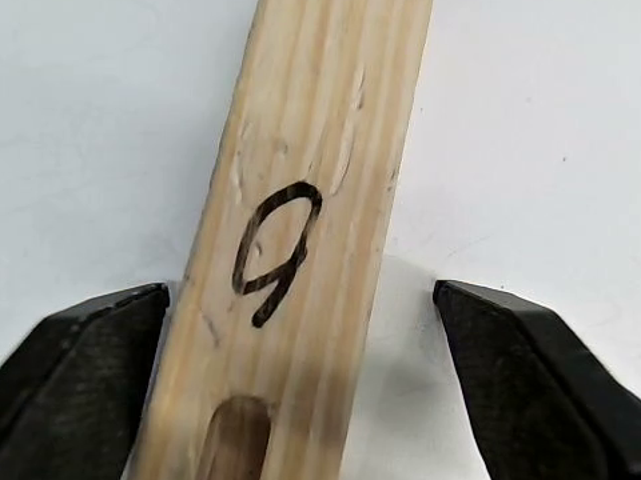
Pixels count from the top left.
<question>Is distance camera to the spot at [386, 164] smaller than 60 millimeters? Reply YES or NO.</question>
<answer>NO</answer>
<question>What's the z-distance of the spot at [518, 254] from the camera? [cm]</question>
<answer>11.1</answer>
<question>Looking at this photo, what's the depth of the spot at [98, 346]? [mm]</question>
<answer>66</answer>
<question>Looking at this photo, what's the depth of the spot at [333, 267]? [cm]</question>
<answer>8.4</answer>
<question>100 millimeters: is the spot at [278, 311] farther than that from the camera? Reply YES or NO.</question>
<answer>NO</answer>
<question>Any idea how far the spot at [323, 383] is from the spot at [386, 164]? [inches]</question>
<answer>1.9</answer>
